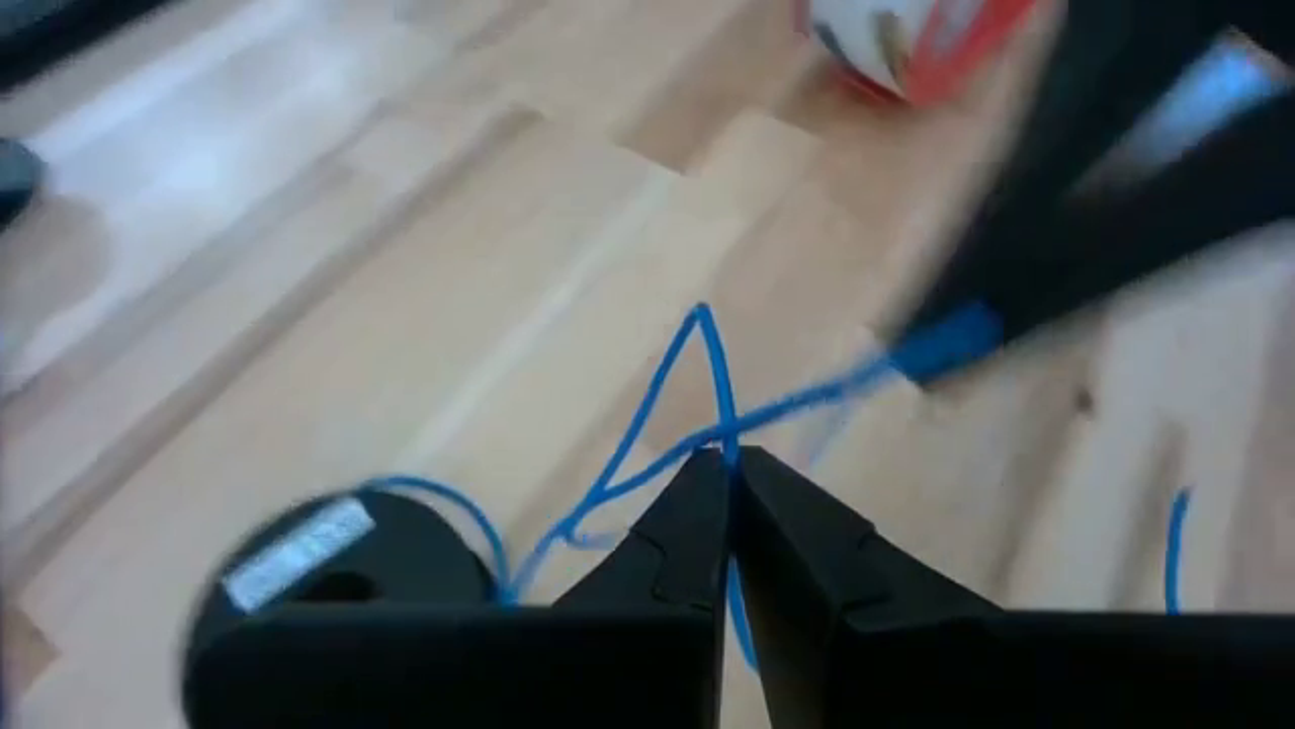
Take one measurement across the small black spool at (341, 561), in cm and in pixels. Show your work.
Actual span ≈ 6.0 cm
Endpoints: (204, 591), (460, 537)
Span in pixels = √((460 − 204)² + (591 − 537)²) = 262 px
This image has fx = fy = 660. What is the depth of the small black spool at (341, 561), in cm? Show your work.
Depth = focal length × actual span ÷ span in pixels = 660 × 6.0 ÷ 262 = 15.1 cm
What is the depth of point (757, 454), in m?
0.10
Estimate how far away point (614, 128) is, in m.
0.28
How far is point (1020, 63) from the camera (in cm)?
31.3
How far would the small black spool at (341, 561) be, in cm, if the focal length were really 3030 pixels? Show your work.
Depth = focal length × actual span ÷ span in pixels = 3030 × 6.0 ÷ 262 = 69.4 cm
